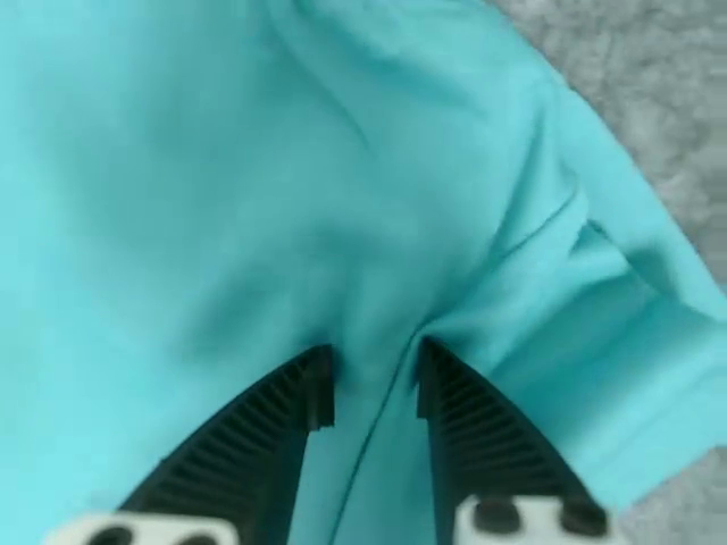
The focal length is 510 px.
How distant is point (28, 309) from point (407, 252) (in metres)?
0.092

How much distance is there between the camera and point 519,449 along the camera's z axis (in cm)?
9.1

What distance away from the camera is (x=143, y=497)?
0.265ft

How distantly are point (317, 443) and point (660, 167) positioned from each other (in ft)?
0.346

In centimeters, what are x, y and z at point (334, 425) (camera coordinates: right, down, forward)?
(-0.7, 3.8, 12.9)

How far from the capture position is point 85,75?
0.372 ft

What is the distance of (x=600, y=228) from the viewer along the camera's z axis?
117 mm

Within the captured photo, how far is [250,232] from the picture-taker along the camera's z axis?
4.76 inches

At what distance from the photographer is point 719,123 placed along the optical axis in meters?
0.116

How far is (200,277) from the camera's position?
0.123m

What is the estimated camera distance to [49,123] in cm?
11.5

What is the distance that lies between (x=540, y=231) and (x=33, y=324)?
122 mm

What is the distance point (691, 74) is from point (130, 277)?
13.7 cm

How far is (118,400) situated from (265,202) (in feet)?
0.206

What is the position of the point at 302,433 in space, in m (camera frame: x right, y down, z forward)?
(-0.013, 0.035, 0.113)

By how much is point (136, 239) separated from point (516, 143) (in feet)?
0.293

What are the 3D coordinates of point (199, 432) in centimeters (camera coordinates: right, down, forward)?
(-3.0, 3.0, 9.6)

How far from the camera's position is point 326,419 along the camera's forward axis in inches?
4.75
